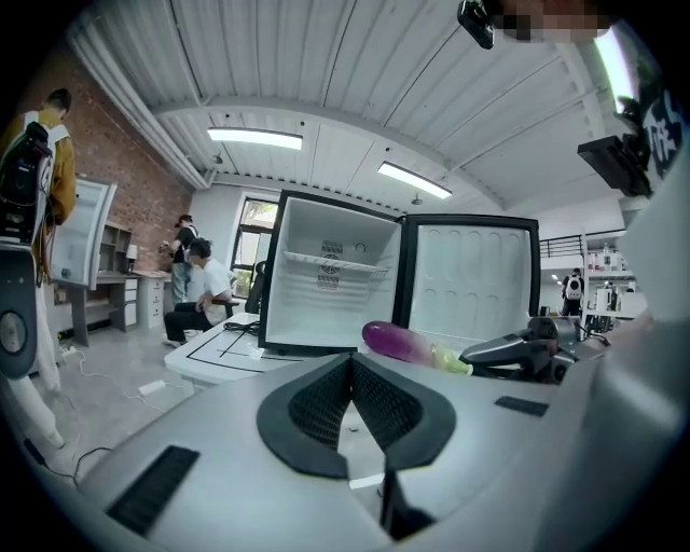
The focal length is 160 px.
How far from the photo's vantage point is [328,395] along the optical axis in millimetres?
80

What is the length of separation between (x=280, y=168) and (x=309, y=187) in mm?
743

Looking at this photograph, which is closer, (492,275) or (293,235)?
(492,275)

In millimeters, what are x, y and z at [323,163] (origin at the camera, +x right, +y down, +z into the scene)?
(-389, -1858, 2408)

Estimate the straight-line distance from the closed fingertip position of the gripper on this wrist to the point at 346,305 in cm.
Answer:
59.2

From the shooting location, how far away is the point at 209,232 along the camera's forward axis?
8.953 ft

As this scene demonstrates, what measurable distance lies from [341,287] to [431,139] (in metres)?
2.27

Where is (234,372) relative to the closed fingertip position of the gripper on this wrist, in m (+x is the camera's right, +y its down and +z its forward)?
(-0.274, 0.179, 0.195)

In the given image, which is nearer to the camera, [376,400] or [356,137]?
[376,400]

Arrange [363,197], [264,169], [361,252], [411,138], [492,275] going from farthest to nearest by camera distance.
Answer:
[363,197]
[264,169]
[411,138]
[361,252]
[492,275]

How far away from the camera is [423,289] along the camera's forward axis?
0.46 metres

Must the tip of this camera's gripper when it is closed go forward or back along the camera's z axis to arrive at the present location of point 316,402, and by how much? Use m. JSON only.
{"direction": "back", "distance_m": 0.040}

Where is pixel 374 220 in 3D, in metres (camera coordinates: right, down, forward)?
(0.091, -0.179, 0.523)

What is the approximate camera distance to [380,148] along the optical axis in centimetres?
191.8

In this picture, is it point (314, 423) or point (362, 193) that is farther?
point (362, 193)

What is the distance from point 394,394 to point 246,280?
3.78 m

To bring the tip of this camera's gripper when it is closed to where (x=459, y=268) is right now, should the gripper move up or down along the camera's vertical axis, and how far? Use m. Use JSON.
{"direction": "up", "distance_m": 0.068}

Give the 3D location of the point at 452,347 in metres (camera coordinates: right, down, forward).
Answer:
(0.303, 0.213, 0.400)

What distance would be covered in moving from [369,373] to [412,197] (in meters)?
3.65

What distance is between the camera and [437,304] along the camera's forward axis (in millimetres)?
439

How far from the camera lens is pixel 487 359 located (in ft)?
0.47

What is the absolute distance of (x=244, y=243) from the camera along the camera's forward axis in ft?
10.47

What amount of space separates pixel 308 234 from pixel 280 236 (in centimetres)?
22.2

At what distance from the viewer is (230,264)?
296.3 cm

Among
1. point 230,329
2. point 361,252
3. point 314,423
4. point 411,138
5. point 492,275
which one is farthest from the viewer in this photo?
point 411,138

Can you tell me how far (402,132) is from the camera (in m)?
1.58

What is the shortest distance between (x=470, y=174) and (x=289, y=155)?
2939mm
